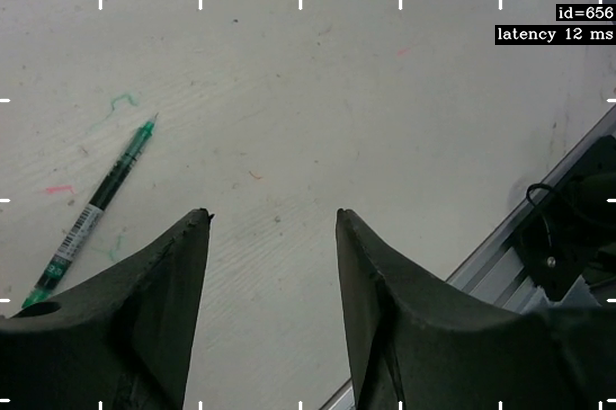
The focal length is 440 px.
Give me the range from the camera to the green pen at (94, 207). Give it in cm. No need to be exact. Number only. 24
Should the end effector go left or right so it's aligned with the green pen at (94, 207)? left
